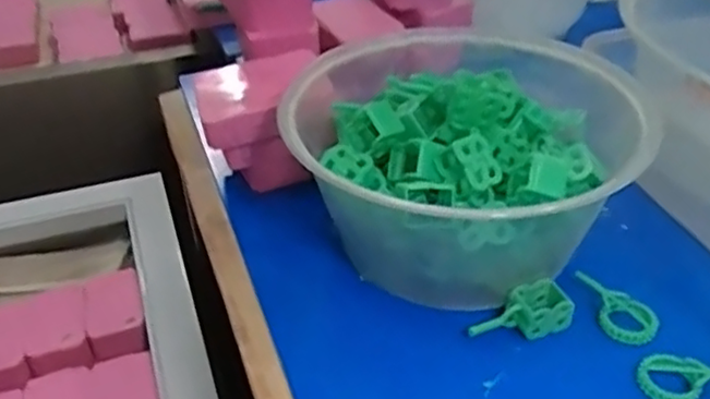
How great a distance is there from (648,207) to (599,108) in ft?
0.213

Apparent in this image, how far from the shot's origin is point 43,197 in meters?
0.666

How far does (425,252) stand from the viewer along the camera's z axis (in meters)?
0.311

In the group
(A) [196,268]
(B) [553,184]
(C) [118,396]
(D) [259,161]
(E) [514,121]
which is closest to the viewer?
(B) [553,184]

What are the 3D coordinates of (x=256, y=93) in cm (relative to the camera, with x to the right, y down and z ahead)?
(-5.8, -6.3, 43.0)

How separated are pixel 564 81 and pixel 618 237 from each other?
87 mm

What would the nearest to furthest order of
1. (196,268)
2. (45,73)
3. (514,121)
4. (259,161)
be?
1. (514,121)
2. (259,161)
3. (196,268)
4. (45,73)

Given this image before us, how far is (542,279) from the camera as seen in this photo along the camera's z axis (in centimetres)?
33.1

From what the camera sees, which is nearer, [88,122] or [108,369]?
[108,369]

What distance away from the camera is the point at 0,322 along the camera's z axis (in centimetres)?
57.8

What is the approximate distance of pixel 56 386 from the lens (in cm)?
51.8

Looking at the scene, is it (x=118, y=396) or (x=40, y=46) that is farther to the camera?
(x=40, y=46)

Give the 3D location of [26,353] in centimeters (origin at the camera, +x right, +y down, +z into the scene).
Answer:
(-24.4, 11.5, 53.7)

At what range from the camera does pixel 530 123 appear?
34.9cm

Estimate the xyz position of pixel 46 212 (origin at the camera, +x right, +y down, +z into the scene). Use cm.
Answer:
(-27.9, 1.1, 65.3)

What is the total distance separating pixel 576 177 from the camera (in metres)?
0.306

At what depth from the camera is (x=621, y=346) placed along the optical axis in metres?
0.319

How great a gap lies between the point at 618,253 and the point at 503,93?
106mm

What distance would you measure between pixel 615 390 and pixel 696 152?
0.361 feet

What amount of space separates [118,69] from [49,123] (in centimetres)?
9.9

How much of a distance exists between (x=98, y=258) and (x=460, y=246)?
17.40 inches

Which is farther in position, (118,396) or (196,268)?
(196,268)

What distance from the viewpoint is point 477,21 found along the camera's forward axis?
1.820 ft
